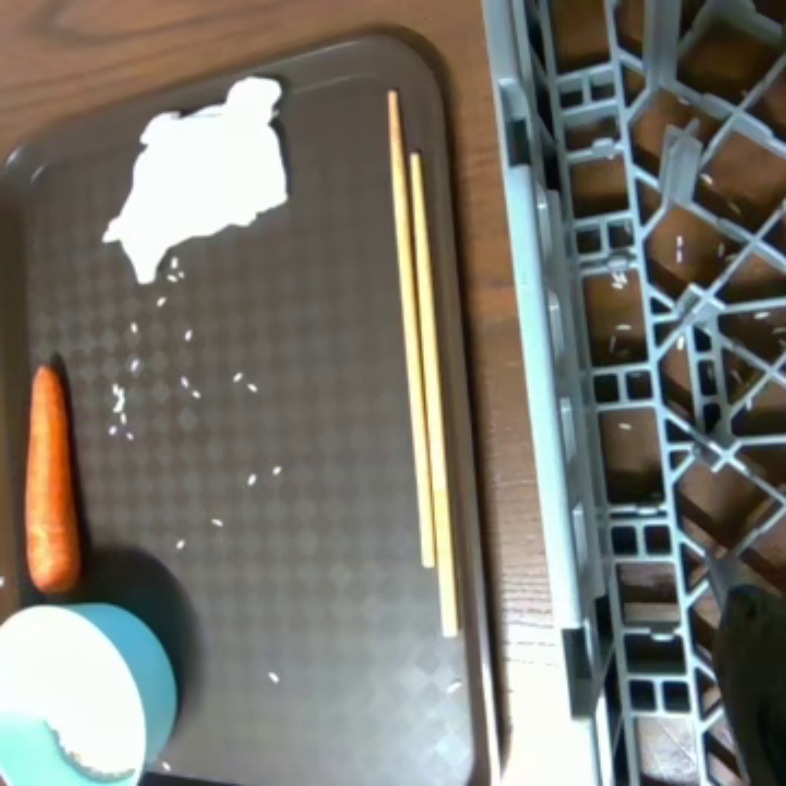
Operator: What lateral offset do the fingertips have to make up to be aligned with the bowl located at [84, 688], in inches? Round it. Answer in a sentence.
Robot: Seen from the wrist camera, the bowl located at [84, 688] is offset from the fingertips by 6 in left.
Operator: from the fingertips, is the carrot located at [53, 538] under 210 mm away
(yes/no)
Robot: no
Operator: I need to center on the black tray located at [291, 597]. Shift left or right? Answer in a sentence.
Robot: To center on the black tray located at [291, 597], the arm must translate left.
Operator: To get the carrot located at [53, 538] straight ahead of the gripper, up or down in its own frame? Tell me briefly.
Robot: Move down.
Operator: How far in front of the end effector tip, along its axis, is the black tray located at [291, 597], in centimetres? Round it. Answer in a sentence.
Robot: In the pointing direction, the distance still to close between the jaws and the black tray located at [291, 597] is 23 cm.
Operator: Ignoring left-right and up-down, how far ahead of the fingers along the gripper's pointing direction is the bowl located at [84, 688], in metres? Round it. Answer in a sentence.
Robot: The fingertips would draw even with the bowl located at [84, 688] after a forward move of 0.23 m.
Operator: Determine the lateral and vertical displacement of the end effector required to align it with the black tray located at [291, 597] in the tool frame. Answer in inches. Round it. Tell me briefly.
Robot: Move the gripper 1 in left and 8 in down.
